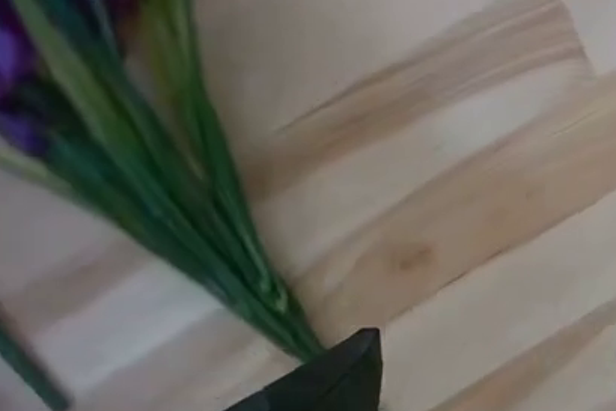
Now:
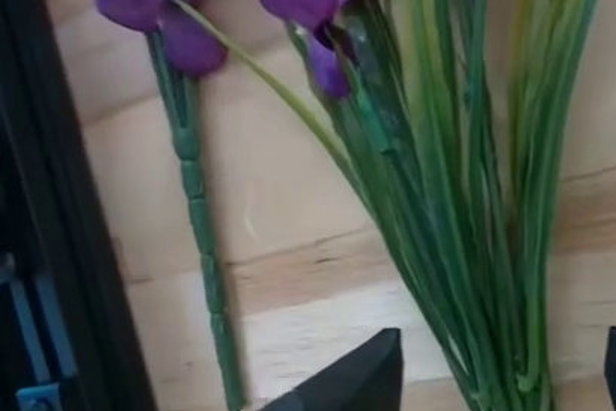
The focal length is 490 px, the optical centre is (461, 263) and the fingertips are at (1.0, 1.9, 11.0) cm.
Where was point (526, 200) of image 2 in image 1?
[216, 178]
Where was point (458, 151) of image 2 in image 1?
[153, 161]
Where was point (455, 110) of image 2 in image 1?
[139, 136]
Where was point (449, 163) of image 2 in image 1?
[151, 172]
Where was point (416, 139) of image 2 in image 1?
[118, 162]
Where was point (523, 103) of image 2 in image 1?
[188, 118]
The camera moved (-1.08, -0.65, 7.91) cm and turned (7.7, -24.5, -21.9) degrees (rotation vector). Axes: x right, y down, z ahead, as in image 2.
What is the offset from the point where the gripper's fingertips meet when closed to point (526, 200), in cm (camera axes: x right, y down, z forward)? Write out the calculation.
Match in image 1: (216, 178)
Lens distortion: small
With the camera's turn undone = (216, 178) rotated by (-7.7, 24.5, 21.9) degrees = (472, 211)
Disparity in x = 472 - 526 = -54 px
Pixels from centre = 472 - 461 = 11 px
Depth = (focal length × move right - pixels from centre × move ahead) / disparity = (490 × (-1.08) - 11 × 7.91) / (-54) = (-529.2 - 87.01) / (-54) = -616.21 / (-54) = 11.4 cm
Right of the camera = (x - centre x) × depth / focal length = (526 - 461) × 11.4 / 490 = 1.5 cm
Down from the camera = (y - centre y) × depth / focal length = (200 - 263) × 11.4 / 490 = -1.5 cm
From the fingertips = (right, down, depth) - fingertips = (1.5, -1.5, 11.4) - (1.0, 1.9, 11.0) = (0.5, -3.4, 0.4) cm
Would closing now pinch that exact spot? no
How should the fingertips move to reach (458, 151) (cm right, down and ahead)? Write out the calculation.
Match in image 1: (153, 161)
Lens distortion: small
With the camera's turn undone = (153, 161) rotated by (-7.7, 24.5, 21.9) degrees = (432, 182)
Disparity in y = 182 - 151 = 31 px
Pixels from centre = 182 - 263 = -81 px
Depth = (focal length × move down - pixels from centre × move ahead) / disparity = (490 × (-0.65) - (-81) × 7.91) / 31 = (-318.5 - (-640.71)) / 31 = 322.21 / 31 = 10.4 cm
Right of the camera = (x - centre x) × depth / focal length = (458 - 461) × 10.4 / 490 = -0.1 cm
Down from the camera = (y - centre y) × depth / focal length = (151 - 263) × 10.4 / 490 = -2.4 cm
From the fingertips = (right, down, depth) - fingertips = (-0.1, -2.4, 10.4) - (1.0, 1.9, 11.0) = (-1.1, -4.3, -0.6) cm
Would closing now pinch that exact spot? no
